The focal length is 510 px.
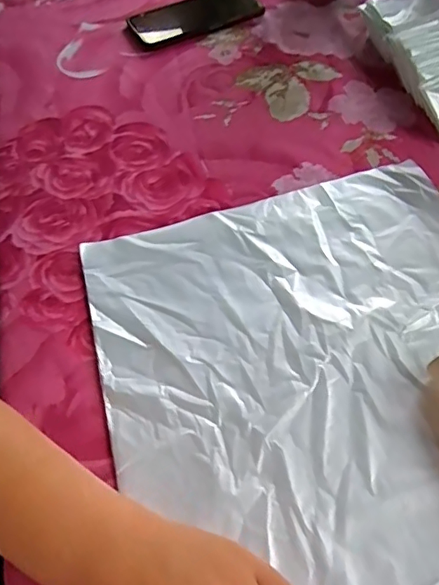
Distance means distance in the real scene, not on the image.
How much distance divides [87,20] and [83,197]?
0.933 feet

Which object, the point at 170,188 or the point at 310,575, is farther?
the point at 170,188

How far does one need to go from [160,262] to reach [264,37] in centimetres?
32.4

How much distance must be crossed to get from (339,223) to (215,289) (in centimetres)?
12.1

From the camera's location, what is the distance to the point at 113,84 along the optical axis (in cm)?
54.3

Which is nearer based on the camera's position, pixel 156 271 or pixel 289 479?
pixel 289 479

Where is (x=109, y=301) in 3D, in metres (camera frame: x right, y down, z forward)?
(-0.085, 0.006, 0.404)

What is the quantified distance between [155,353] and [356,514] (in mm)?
169

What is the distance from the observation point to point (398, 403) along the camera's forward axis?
1.127 feet

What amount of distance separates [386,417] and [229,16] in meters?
0.496

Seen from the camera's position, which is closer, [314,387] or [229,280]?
[314,387]

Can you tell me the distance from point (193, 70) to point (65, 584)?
18.93 inches

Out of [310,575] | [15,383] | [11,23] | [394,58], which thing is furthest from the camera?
[11,23]

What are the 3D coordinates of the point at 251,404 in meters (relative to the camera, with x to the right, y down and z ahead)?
(0.022, 0.075, 0.352)

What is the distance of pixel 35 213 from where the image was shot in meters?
0.467

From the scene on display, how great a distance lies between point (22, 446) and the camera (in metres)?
0.289

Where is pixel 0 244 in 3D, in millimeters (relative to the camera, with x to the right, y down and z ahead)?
(-191, -43, 459)

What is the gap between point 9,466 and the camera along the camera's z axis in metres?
0.280

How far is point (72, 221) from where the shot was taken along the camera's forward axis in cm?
45.4

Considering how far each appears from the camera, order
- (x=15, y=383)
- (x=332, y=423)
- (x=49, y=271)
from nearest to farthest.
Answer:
(x=332, y=423), (x=15, y=383), (x=49, y=271)

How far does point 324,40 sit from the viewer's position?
0.552 metres

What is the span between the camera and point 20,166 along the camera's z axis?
0.503 metres

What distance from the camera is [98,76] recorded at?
555 millimetres
